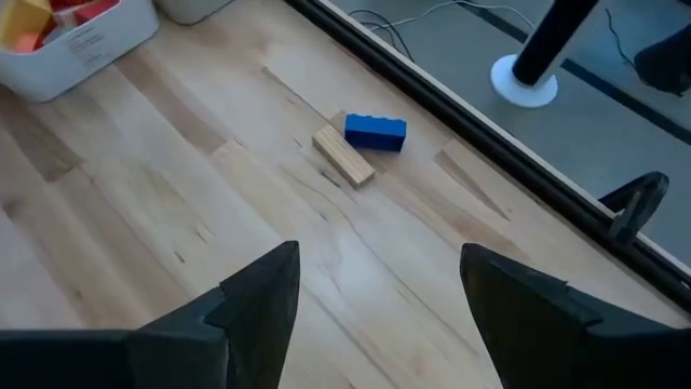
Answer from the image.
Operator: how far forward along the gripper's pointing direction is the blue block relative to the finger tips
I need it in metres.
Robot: Approx. 0.269 m.
